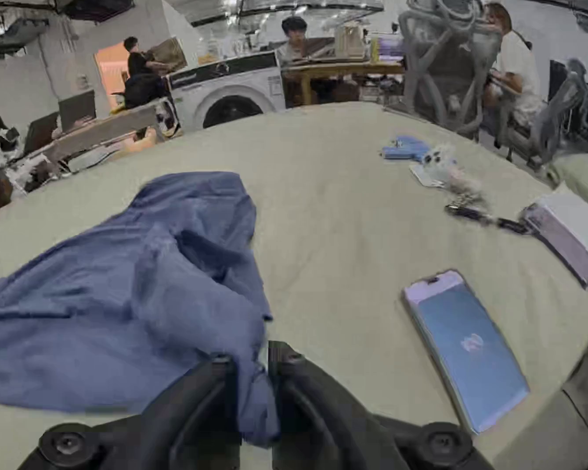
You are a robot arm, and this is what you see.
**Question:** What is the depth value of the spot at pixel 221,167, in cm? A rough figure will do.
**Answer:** It's 52 centimetres away.

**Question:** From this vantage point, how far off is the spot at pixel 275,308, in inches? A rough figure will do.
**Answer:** 9 inches or so.

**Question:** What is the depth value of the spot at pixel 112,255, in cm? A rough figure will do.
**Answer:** Approximately 27 centimetres.

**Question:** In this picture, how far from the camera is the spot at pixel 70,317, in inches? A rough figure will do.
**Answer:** The spot at pixel 70,317 sits about 6 inches away.

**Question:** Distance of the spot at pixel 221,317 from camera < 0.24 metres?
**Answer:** Yep

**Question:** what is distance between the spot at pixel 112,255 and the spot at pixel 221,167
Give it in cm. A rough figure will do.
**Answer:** About 31 centimetres, straight-line.

